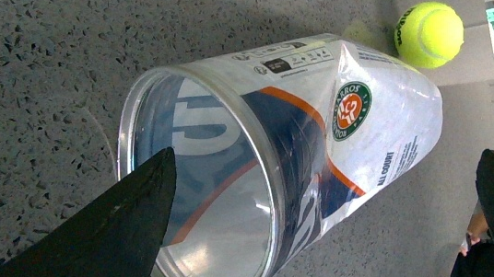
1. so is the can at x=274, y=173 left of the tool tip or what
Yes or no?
Yes
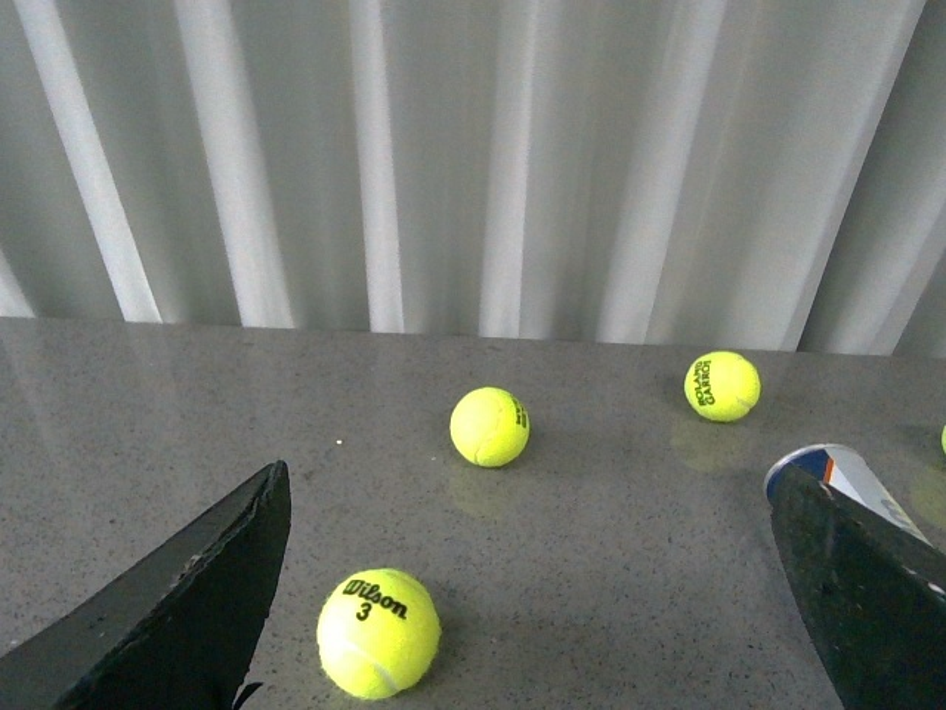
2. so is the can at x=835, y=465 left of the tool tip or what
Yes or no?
No
